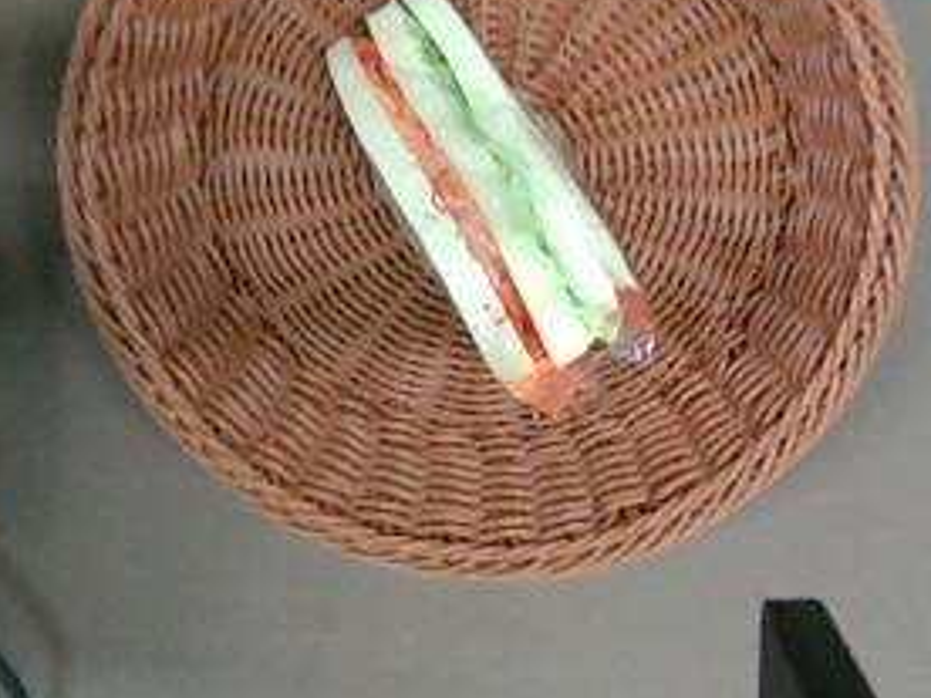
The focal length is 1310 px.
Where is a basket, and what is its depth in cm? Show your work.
Position in the image: (207, 372)
Endpoints: (59, 161), (919, 161)
Span in pixels = 919 - 59 = 860 px
True span ~ 29.1 cm
Depth = focal length * true span / span in pixels = 1310 * 29.1 / 860 = 44.3 cm
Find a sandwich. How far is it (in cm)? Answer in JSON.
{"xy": [487, 197], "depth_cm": 40.5}
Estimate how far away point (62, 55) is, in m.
0.495
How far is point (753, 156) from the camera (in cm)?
48.4
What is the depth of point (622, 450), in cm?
49.6
